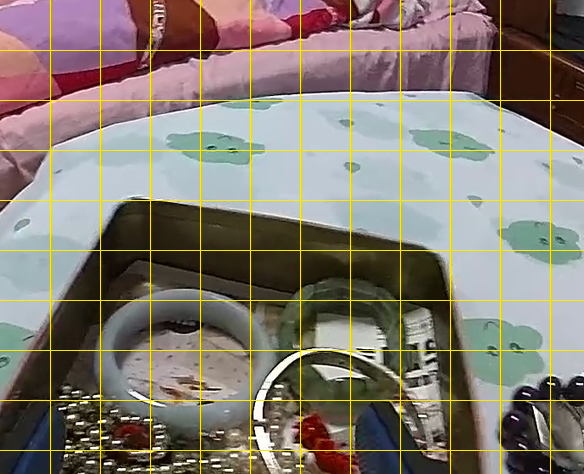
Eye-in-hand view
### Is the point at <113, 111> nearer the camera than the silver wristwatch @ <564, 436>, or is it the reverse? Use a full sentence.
Between the point at <113, 111> and the silver wristwatch @ <564, 436>, the one more in the foreground is the silver wristwatch @ <564, 436>.

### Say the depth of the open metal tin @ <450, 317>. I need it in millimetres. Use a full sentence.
The camera sees the open metal tin @ <450, 317> at a depth of 202 millimeters.

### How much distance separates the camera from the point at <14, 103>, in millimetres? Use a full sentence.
The point at <14, 103> is at a depth of 704 millimeters.

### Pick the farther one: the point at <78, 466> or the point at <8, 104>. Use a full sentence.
Of the point at <78, 466> and the point at <8, 104>, the one with the larger depth is the point at <8, 104>.

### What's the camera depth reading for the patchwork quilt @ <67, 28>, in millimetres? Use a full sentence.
In this image, the depth of the patchwork quilt @ <67, 28> is roughly 766 millimeters.

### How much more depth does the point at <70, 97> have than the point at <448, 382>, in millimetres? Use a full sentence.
The point at <70, 97> is more remote from the camera than the point at <448, 382> by 568 millimeters.

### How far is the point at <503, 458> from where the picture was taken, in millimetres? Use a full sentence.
The point at <503, 458> sits 196 millimeters from the camera.

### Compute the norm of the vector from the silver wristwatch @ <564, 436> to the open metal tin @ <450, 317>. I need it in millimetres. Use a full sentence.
The actual distance between the silver wristwatch @ <564, 436> and the open metal tin @ <450, 317> is close to 75 millimeters.

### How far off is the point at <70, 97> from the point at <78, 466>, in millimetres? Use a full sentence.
The point at <78, 466> and the point at <70, 97> sit about 741 millimeters from each other.

